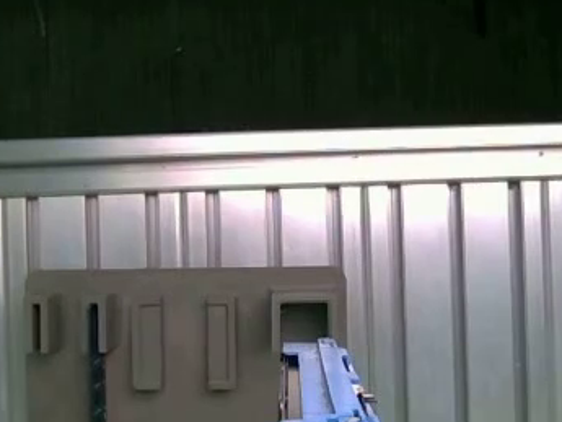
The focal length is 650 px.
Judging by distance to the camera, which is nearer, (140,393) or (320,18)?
(140,393)

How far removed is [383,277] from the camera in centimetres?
42.0

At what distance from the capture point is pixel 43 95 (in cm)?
126.5

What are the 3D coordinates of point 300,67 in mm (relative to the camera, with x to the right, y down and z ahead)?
(38, -277, 1252)

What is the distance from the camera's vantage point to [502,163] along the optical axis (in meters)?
0.421

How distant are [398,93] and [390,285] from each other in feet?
2.902

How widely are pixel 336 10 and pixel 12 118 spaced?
66.6 cm

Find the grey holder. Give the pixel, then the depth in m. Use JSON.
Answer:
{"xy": [178, 393], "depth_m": 0.406}

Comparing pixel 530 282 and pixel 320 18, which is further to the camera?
pixel 320 18

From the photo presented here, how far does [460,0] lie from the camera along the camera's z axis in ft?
4.101

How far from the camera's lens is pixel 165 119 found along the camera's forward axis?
4.122 feet

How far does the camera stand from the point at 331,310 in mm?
391

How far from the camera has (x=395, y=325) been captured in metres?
0.419

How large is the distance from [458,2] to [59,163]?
3.385 ft

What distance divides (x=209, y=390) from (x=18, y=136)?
101.1cm

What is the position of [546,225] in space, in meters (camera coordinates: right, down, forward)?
(0.175, 0.010, 0.420)

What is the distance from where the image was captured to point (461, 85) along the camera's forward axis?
1.244 m
